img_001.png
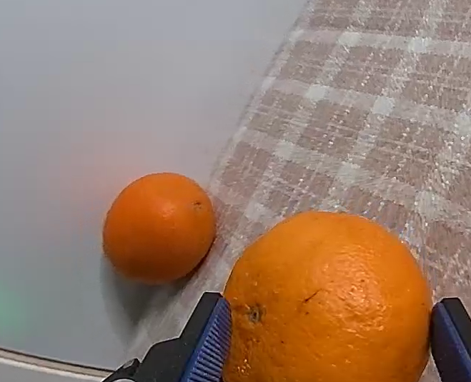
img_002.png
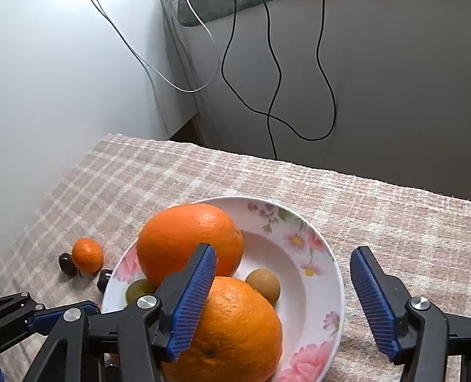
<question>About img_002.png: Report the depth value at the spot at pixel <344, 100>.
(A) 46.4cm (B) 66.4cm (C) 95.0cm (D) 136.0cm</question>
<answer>(A) 46.4cm</answer>
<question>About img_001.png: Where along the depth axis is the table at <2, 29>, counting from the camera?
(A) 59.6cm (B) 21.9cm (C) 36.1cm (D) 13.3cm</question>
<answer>(B) 21.9cm</answer>
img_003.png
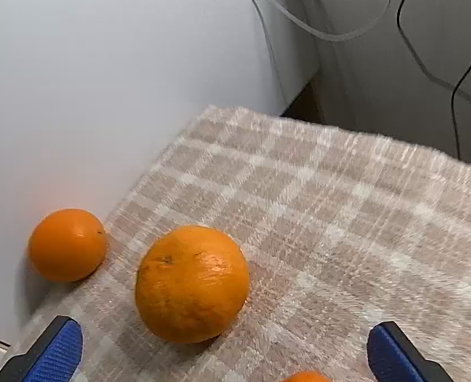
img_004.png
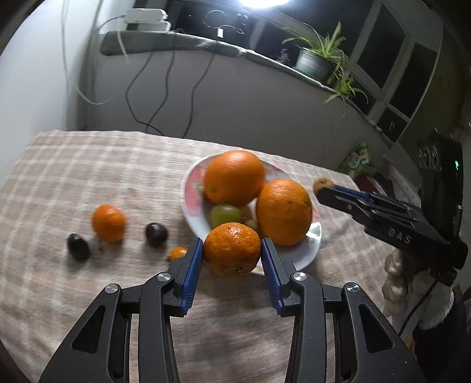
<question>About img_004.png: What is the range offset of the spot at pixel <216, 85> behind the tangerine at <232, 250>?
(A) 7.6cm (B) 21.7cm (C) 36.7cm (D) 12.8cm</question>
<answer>(C) 36.7cm</answer>
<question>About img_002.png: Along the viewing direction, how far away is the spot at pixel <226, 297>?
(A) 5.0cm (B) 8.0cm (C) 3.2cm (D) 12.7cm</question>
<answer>(D) 12.7cm</answer>
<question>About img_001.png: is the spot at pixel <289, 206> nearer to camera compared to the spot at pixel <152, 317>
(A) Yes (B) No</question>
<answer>(A) Yes</answer>
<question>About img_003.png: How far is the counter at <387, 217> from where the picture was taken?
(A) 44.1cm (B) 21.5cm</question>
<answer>(B) 21.5cm</answer>
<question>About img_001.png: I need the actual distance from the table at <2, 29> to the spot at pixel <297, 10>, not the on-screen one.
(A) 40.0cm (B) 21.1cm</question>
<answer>(B) 21.1cm</answer>
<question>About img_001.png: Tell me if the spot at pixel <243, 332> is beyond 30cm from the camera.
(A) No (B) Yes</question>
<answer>(A) No</answer>
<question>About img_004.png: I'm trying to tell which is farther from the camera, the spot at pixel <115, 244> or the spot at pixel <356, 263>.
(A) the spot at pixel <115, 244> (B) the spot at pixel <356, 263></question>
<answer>(B) the spot at pixel <356, 263></answer>
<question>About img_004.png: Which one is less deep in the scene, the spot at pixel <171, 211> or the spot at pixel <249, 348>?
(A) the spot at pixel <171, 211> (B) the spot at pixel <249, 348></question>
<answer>(B) the spot at pixel <249, 348></answer>
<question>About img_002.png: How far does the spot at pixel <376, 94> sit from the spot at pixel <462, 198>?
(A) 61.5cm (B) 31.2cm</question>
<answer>(B) 31.2cm</answer>
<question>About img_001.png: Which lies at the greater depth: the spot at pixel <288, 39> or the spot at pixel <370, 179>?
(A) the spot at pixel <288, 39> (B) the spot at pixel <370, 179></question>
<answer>(A) the spot at pixel <288, 39></answer>
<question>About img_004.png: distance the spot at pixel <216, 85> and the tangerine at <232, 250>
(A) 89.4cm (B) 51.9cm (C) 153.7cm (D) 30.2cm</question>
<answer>(B) 51.9cm</answer>
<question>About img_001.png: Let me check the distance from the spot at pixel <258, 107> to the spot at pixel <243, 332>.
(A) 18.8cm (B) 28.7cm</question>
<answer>(A) 18.8cm</answer>
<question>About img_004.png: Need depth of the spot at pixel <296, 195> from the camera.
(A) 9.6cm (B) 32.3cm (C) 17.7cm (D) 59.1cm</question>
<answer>(C) 17.7cm</answer>
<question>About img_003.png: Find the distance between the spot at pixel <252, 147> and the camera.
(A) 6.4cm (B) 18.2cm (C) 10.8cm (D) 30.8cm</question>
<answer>(D) 30.8cm</answer>
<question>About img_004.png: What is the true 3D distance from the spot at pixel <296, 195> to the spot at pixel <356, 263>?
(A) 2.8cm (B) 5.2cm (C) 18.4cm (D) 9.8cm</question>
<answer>(C) 18.4cm</answer>
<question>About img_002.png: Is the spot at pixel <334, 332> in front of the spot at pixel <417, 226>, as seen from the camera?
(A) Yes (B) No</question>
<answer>(A) Yes</answer>
